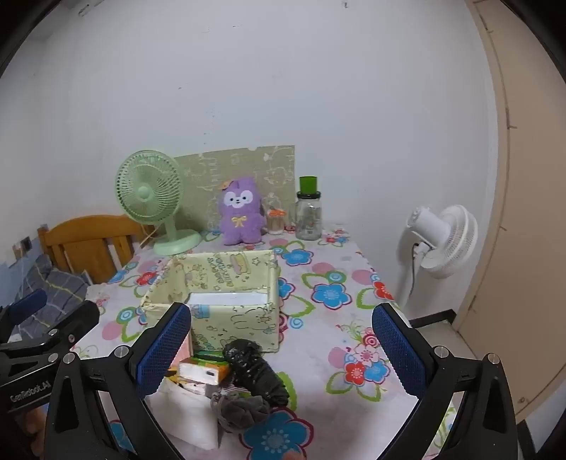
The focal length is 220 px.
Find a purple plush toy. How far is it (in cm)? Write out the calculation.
Pixel: (241, 212)
Opposite edges: (219, 212), (261, 210)
Size in the image = √((261 − 219)² + (212 − 210)²) = 42 px
Physical size ≈ 13.2 cm
Depth = focal length × physical size / size in the image = 220 × 13.2 / 42 = 69.1 cm
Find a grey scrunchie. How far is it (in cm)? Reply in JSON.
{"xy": [241, 409], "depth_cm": 17.3}
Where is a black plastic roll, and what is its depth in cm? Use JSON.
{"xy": [256, 368], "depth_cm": 24.7}
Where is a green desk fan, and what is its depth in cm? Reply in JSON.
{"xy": [152, 202], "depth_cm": 50.9}
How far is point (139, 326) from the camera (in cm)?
33.8
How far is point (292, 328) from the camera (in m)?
0.345
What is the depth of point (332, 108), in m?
0.626
